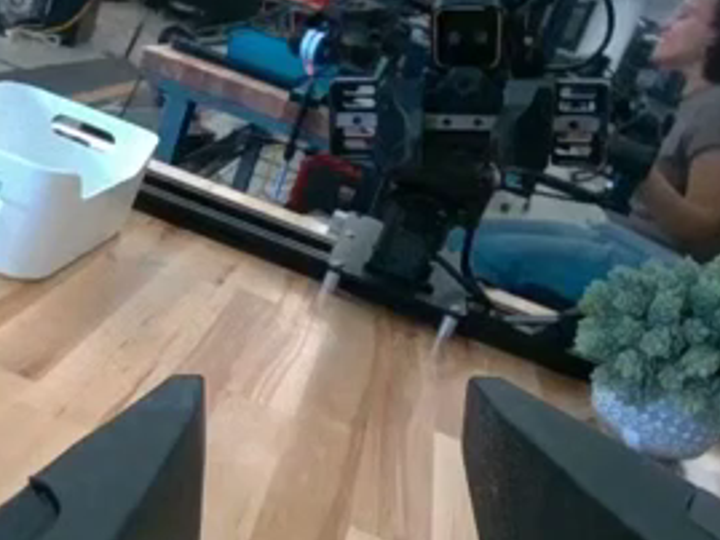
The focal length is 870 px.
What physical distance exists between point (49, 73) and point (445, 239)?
3.985 m

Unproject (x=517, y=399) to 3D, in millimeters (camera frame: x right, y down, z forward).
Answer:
(18, 15, 101)

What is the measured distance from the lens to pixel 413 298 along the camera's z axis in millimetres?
746

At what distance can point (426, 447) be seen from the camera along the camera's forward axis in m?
0.541

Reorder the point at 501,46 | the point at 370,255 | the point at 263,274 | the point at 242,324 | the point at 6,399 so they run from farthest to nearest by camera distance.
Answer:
the point at 370,255, the point at 263,274, the point at 501,46, the point at 242,324, the point at 6,399

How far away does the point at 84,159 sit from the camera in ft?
2.255

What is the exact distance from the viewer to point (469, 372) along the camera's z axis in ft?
2.238

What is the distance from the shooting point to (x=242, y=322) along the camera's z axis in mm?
615

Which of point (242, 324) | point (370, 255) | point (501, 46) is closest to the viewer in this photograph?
point (242, 324)

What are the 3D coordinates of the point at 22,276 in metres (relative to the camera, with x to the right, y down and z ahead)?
(-0.218, 0.004, 0.541)

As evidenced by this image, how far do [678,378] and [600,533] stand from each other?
1.830ft

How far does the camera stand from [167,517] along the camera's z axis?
0.075 m

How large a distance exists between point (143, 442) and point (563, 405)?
2.120 ft

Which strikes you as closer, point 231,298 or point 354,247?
point 231,298

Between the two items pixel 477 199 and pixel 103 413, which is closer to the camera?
pixel 103 413

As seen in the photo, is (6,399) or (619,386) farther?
(619,386)

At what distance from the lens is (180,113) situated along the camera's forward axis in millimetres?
1791

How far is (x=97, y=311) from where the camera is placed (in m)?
0.543

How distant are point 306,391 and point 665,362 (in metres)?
0.244

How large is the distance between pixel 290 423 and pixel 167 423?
0.425m

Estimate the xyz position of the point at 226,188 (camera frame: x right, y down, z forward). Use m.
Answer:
(-0.139, -0.084, 0.883)

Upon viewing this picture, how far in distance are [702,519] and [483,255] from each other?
0.772 metres

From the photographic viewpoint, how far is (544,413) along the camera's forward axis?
0.317ft
